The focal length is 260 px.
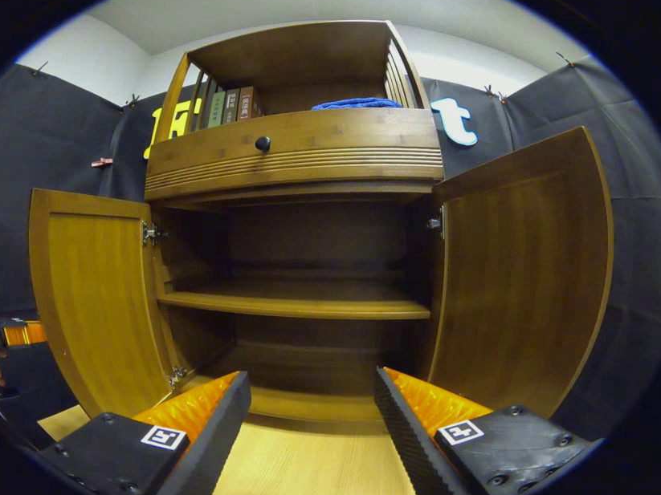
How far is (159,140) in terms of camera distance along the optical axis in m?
0.43

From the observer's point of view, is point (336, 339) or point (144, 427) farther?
point (336, 339)

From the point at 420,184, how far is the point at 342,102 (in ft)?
0.92

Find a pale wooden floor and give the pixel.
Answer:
(306, 484)

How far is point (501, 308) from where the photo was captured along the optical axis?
220mm

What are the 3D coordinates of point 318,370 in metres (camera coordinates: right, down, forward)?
(-0.030, 0.429, 0.711)

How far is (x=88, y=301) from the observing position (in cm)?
27.2

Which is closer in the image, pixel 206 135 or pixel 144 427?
pixel 144 427

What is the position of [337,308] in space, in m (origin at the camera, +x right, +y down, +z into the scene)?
(0.014, 0.123, 0.446)

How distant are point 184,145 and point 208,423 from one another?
20.11 inches

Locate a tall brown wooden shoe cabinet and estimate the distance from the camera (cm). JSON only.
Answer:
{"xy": [294, 155], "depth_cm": 39.0}

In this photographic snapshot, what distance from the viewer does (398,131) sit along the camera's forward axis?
37.9 centimetres

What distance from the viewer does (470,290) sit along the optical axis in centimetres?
29.0

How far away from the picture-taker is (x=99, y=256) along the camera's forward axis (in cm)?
30.7

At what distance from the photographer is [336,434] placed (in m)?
0.45

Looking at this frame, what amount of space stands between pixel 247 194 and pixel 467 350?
16.97 inches

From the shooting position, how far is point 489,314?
0.24 meters

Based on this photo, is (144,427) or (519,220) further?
(519,220)

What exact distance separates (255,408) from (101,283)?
480mm
